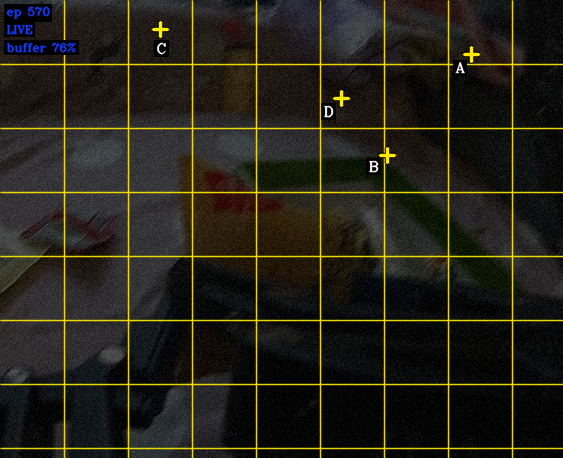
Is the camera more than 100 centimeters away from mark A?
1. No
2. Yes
1
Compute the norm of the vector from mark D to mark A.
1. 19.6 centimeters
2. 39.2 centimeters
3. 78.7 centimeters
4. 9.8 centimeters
2
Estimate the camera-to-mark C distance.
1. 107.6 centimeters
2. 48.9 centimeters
2
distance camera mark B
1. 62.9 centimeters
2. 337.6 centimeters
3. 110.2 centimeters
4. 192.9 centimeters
1
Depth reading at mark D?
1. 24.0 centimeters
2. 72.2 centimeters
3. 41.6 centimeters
2
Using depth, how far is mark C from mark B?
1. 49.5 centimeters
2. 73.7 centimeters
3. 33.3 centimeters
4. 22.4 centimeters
1
